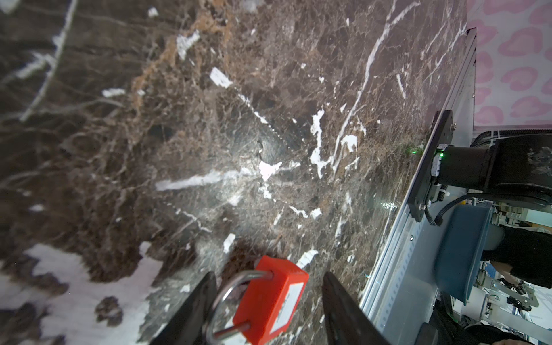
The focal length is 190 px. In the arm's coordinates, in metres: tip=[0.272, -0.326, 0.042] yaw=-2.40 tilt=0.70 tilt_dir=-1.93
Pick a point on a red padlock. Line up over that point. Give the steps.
Red padlock: pixel (273, 293)
Where the gripper would land: (255, 272)
Error right in the picture ≈ 0.008 m
Error up in the picture ≈ -0.012 m
Picture right, in the arm's axes = (cos(yaw), sin(yaw)) = (cos(-2.40), sin(-2.40)) = (-0.737, -0.675)
Picture up, in the arm's axes = (-sin(yaw), cos(yaw)) = (0.675, -0.737)
Move = error right × picture right + error up × picture up = 0.008 × (-0.737, -0.675) + (-0.012) × (0.675, -0.737) = (-0.014, 0.003) m
New position = tip + move = (0.272, -0.326) + (-0.014, 0.003) = (0.258, -0.323) m
Length of the move = √((-0.014)² + 0.003²) = 0.014 m
Lined up before the move (within 0.02 m)? 0.014 < 0.02, so yes
